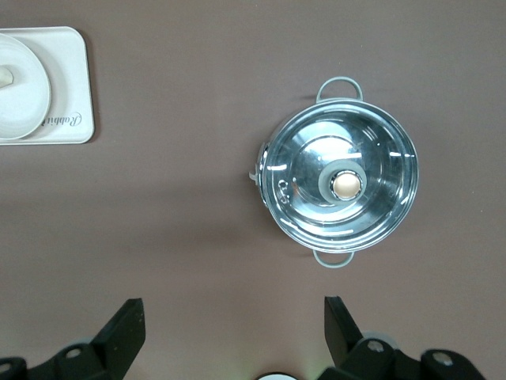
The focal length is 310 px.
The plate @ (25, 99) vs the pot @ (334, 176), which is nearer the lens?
pot
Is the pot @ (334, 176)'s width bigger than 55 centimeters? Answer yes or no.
No.
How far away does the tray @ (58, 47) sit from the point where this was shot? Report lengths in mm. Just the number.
592
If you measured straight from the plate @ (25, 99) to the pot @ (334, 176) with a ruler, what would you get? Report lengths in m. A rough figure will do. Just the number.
0.63
